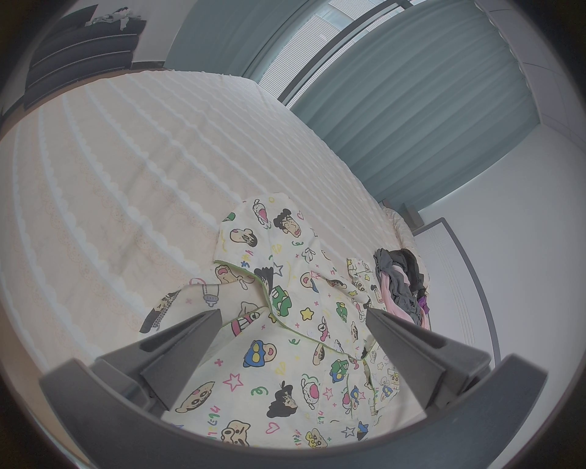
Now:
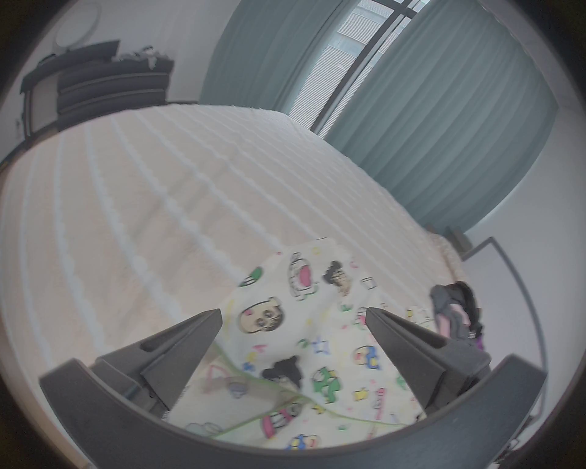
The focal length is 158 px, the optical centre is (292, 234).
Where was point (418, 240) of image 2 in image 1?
[369, 210]
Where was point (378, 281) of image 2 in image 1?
[320, 234]
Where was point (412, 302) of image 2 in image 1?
[353, 255]
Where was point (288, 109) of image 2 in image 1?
[260, 75]
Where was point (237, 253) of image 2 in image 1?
[207, 204]
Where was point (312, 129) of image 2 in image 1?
[281, 98]
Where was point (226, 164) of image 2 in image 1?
[196, 132]
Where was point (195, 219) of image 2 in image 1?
[173, 178]
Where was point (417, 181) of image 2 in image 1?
[378, 159]
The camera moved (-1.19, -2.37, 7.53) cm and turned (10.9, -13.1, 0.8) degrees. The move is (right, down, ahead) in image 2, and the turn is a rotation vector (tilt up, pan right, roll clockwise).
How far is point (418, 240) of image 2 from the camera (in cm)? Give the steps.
In image 1: (369, 210)
Lens distortion: too large to triangulate
Estimated depth ≈ 69.7 cm
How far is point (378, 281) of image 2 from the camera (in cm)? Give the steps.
In image 1: (320, 234)
Lens distortion: too large to triangulate
Estimated depth ≈ 31.0 cm
